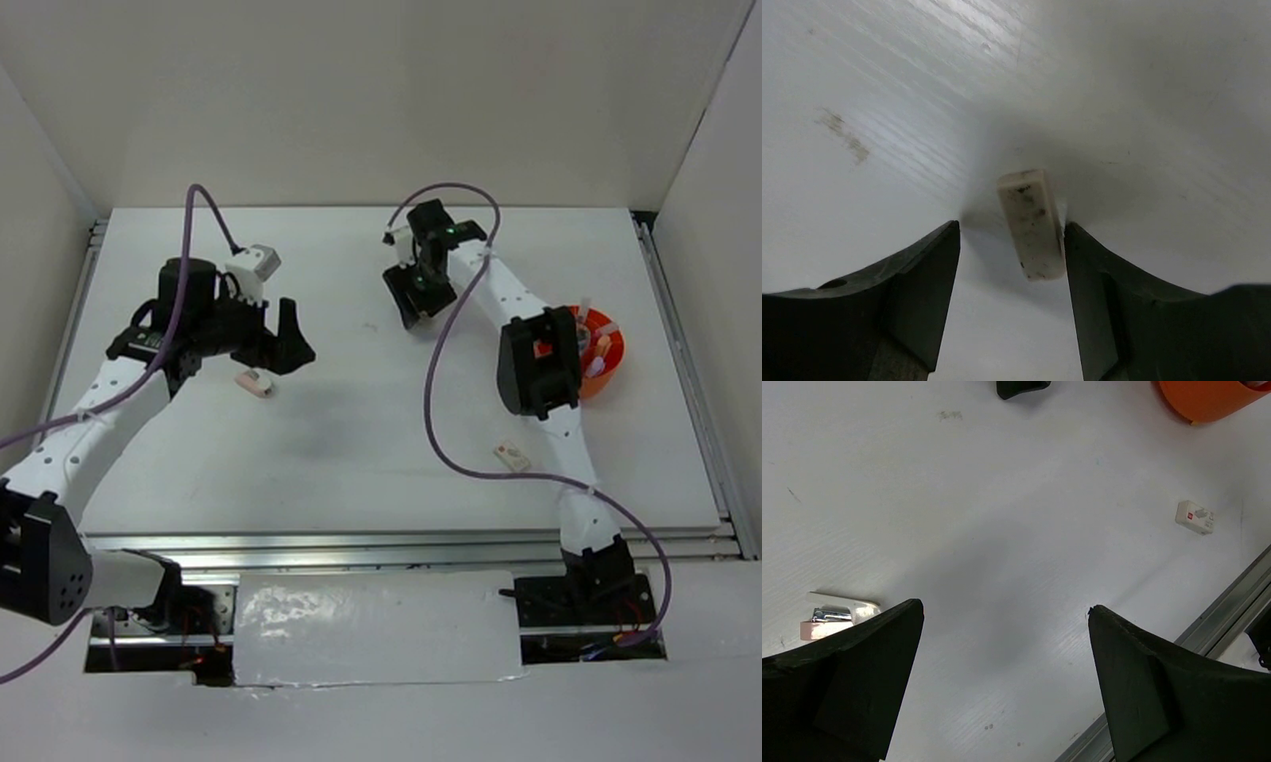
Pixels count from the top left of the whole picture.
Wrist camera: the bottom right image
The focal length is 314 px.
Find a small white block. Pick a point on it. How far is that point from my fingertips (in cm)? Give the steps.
Where the fingertips would meet: pixel (1004, 609), depth ≈ 14.9 cm
Small white block: pixel (1195, 517), depth ≈ 42.5 cm
Ahead = object depth - fingertip depth = 42.5 - 14.9 = 27.6 cm
Right of the fingertips ≈ 25.1 cm
Down from the fingertips ≈ -9.5 cm
Total distance = √(ahead² + right² + down²) = √(27.6² + 25.1² + (-9.5)²) = 38.5 cm
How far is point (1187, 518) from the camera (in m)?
0.421
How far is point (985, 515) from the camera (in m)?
0.342
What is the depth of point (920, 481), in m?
0.322
